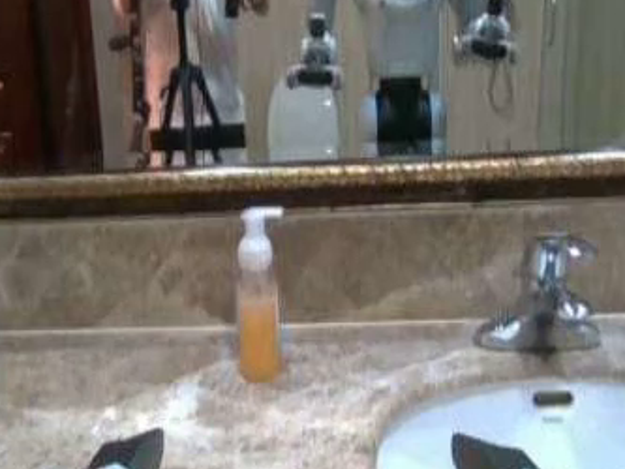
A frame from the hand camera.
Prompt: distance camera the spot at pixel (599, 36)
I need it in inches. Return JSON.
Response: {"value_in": 114.8}

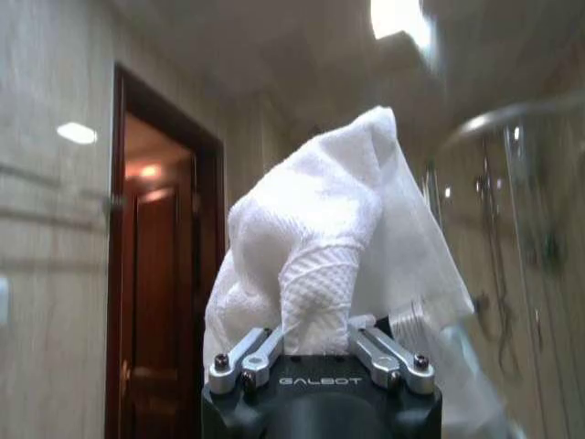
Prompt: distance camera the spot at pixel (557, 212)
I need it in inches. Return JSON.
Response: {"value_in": 82.0}

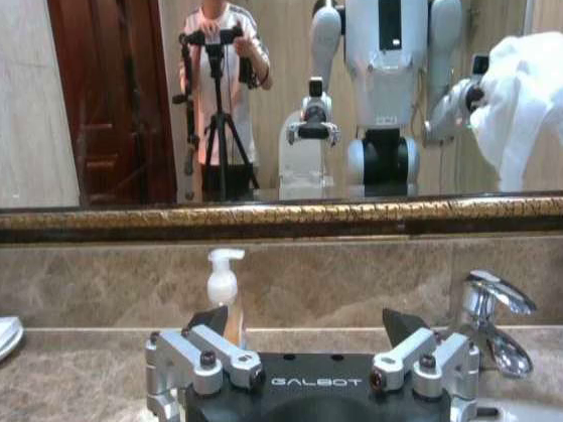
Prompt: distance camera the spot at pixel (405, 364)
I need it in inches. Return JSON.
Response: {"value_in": 4.8}

